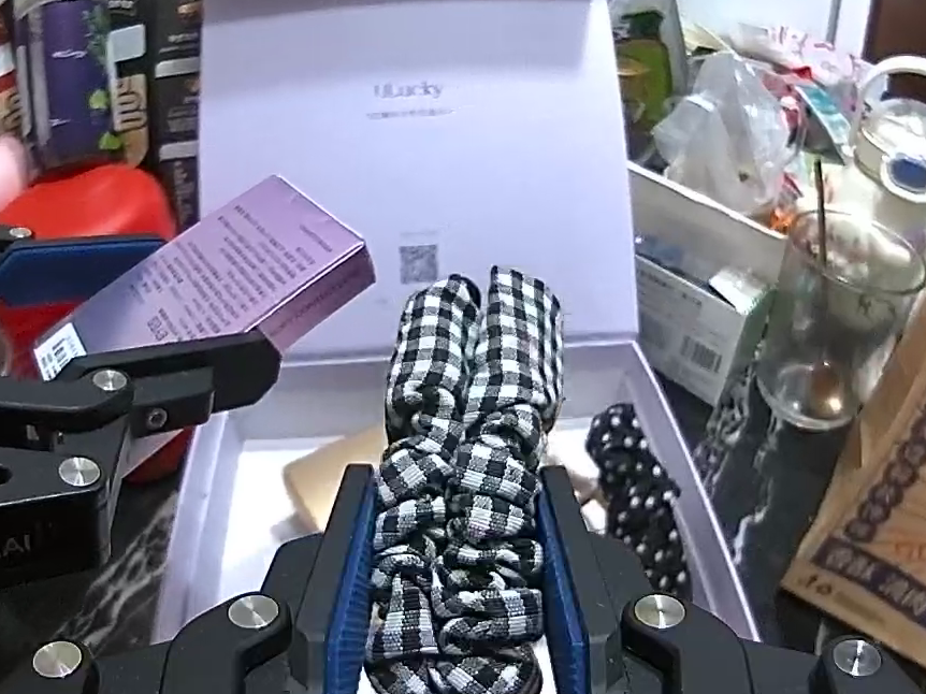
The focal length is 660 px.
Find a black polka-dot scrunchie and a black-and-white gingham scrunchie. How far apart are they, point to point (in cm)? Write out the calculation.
Black polka-dot scrunchie: pixel (628, 479), depth: about 23.0 cm
Black-and-white gingham scrunchie: pixel (469, 436), depth: about 11.7 cm
Gap across the image: about 7.2 cm
Depth gap = 23.0 - 11.7 = 11.3 cm
Straight-line distance = sqrt(gap across the image^2 + depth gap^2) = sqrt(7.2^2 + 11.3^2) = 13.4 cm
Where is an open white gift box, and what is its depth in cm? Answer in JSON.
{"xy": [214, 468], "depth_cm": 30.0}
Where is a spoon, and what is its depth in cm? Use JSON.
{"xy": [824, 376], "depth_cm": 35.8}
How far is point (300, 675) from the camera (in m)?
0.070
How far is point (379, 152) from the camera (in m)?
0.324
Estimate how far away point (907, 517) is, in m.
0.211
